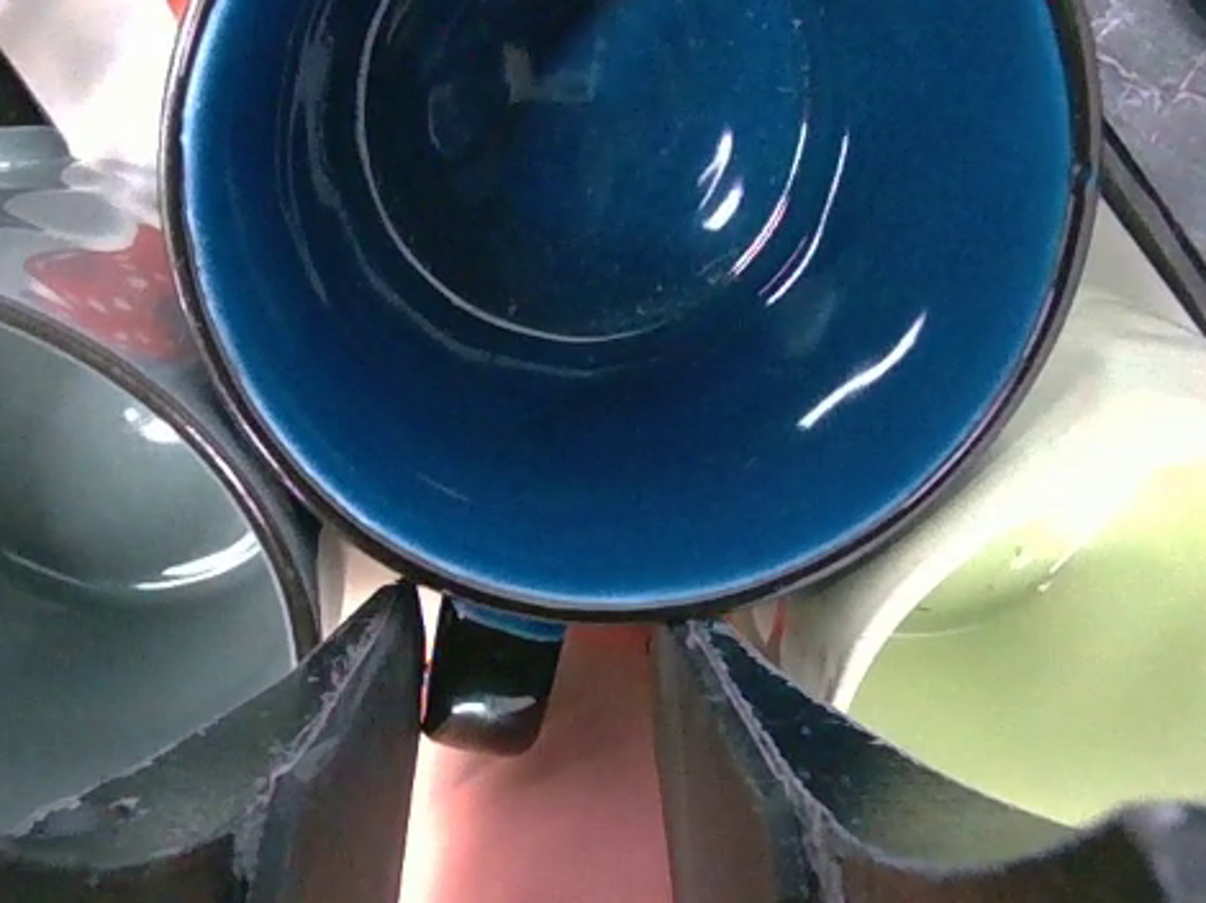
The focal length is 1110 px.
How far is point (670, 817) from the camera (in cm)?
12.2
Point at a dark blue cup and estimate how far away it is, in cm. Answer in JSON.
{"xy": [629, 155], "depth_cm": 15.1}
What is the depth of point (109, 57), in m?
0.173
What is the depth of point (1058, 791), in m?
0.185
